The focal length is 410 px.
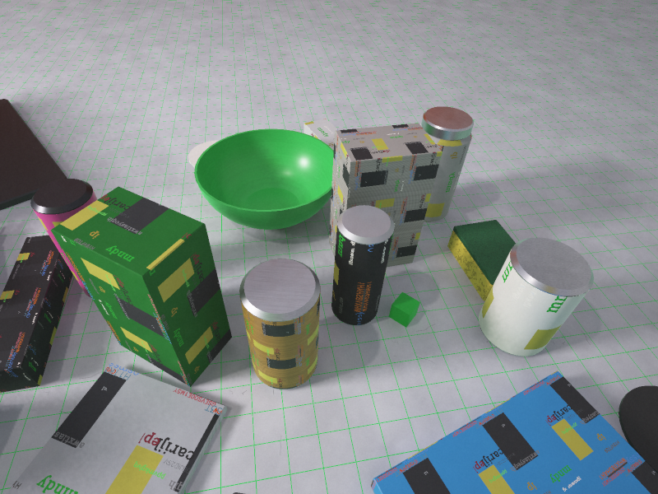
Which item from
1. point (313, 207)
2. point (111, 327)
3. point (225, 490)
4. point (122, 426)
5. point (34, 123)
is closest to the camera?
point (225, 490)

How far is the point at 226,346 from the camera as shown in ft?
1.40

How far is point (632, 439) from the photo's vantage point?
0.37m

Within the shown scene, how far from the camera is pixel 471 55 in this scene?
1.05m

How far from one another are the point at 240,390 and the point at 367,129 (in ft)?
0.97

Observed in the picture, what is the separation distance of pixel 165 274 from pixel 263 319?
0.08 m

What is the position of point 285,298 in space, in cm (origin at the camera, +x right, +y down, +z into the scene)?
(-3.4, 4.1, 32.1)

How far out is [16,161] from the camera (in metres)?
0.62

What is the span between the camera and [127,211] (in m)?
0.33

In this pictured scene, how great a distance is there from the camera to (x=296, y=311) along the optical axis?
314 millimetres

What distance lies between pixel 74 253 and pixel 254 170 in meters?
0.34

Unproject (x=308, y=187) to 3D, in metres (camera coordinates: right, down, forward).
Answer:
(-0.031, -0.089, 0.606)

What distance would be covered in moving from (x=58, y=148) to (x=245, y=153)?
0.33 metres

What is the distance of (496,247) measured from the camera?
495mm

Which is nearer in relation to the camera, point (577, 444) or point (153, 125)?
point (577, 444)

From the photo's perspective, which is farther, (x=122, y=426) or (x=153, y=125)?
(x=153, y=125)

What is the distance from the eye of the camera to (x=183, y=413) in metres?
0.37

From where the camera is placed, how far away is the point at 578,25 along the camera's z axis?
1.27 meters

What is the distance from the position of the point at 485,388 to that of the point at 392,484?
143 millimetres

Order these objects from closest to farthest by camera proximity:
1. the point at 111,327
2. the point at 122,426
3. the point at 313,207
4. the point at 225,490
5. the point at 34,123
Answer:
the point at 225,490
the point at 122,426
the point at 111,327
the point at 313,207
the point at 34,123

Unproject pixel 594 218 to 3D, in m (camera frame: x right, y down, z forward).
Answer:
(0.392, -0.042, 0.600)

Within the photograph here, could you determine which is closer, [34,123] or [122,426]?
[122,426]

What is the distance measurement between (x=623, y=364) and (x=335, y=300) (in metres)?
0.31
